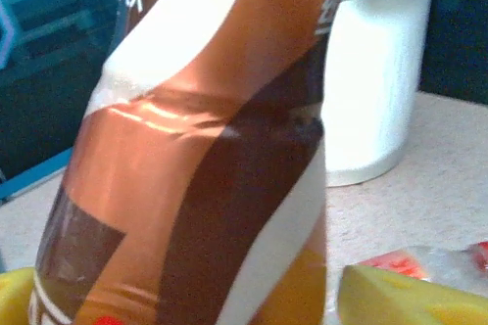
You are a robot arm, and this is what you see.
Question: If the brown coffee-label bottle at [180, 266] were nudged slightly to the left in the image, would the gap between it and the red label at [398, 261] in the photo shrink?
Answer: no

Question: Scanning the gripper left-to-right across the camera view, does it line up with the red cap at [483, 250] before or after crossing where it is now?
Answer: after

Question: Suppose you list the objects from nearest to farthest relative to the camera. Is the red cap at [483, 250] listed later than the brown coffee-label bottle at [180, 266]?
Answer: yes

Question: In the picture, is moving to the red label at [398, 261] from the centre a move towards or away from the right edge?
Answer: towards

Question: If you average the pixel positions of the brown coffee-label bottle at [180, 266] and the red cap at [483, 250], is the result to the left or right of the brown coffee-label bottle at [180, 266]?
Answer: right

